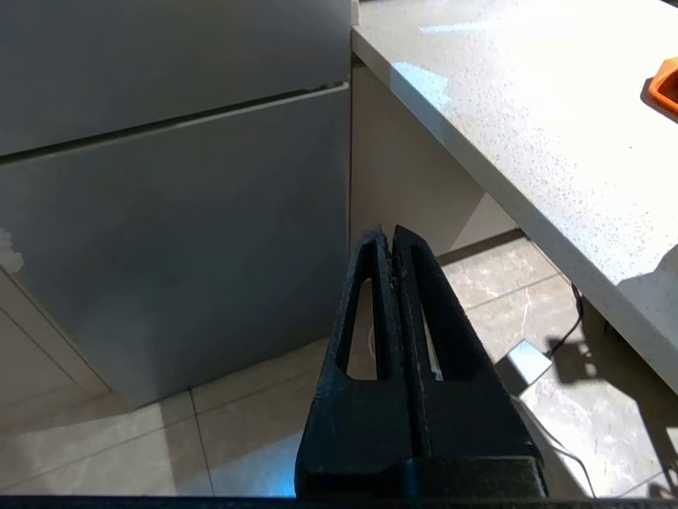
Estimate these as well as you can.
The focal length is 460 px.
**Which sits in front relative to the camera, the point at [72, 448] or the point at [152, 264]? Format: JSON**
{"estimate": "point at [152, 264]"}

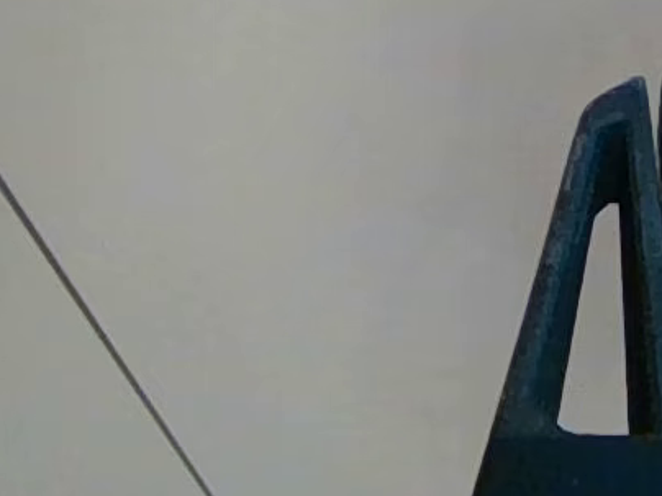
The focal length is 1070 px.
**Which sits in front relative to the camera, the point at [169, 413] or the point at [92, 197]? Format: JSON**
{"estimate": "point at [92, 197]"}

